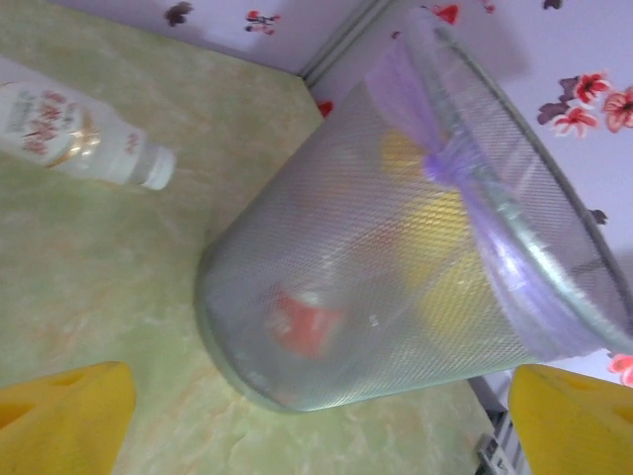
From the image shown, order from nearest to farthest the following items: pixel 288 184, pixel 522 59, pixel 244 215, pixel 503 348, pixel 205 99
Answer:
pixel 503 348 < pixel 288 184 < pixel 244 215 < pixel 205 99 < pixel 522 59

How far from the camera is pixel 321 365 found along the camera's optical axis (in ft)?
0.942

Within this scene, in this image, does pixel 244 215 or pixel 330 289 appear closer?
pixel 330 289

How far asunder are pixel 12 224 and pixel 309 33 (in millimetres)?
579

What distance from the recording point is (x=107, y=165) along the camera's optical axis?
1.023ft

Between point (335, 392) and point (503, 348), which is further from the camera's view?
point (335, 392)

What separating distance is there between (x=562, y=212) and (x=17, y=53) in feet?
1.717

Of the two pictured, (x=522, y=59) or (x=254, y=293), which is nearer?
(x=254, y=293)

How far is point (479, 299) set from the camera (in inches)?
7.93

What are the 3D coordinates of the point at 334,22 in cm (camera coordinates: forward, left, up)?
(69.8, -3.3, 38.8)

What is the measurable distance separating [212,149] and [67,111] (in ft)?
0.656

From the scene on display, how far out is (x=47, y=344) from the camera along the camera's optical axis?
264 mm

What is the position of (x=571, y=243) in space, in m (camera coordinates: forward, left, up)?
(0.340, -0.225, -0.006)

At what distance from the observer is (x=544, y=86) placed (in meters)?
0.575

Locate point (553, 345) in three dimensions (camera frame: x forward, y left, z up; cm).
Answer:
(20.2, -12.4, -5.7)

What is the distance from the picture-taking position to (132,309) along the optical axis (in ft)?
1.035

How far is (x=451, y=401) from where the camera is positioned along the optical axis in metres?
0.568

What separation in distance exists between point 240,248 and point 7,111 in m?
0.184

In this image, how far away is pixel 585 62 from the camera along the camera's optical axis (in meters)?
0.544

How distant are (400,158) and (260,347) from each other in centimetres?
19.2

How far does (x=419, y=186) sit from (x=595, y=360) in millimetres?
584

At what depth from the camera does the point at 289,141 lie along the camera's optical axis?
1.996ft

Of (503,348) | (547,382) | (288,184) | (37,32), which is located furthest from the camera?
(37,32)
